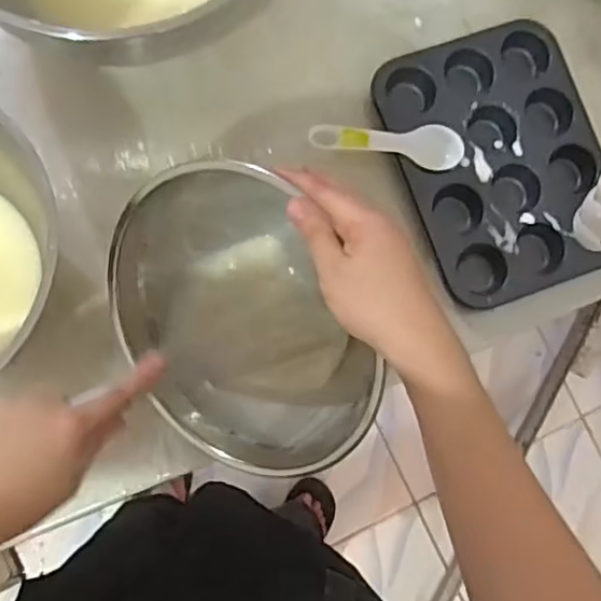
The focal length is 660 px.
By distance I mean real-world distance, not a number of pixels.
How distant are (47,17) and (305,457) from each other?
17.53 inches

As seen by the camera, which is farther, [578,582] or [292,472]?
[292,472]

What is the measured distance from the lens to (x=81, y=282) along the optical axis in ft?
1.957

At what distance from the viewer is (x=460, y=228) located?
620 millimetres

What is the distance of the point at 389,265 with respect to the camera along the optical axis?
372 millimetres

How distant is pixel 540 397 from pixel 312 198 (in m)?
1.067

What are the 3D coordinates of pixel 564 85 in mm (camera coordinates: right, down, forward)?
(254, -204, 649)

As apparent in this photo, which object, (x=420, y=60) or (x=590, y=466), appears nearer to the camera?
(x=420, y=60)

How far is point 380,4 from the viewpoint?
672 mm

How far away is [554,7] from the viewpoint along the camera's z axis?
0.700 metres

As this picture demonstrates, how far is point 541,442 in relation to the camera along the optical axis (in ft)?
4.430

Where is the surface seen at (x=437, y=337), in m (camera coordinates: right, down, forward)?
(0.075, 0.021, 0.358)

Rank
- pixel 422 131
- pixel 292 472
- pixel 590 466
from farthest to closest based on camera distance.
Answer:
pixel 590 466
pixel 422 131
pixel 292 472

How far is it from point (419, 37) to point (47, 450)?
532mm

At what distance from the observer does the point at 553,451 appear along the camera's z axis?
1.345 meters

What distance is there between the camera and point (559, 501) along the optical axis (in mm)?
1350

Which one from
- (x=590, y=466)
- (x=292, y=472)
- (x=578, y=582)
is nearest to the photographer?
(x=578, y=582)

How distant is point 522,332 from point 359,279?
1082 millimetres

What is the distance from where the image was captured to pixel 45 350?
574 mm

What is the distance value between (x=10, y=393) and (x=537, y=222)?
49.8 cm

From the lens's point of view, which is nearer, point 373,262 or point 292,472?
point 373,262

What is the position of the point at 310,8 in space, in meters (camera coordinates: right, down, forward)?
(0.010, -0.288, 0.677)

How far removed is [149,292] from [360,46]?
0.330m
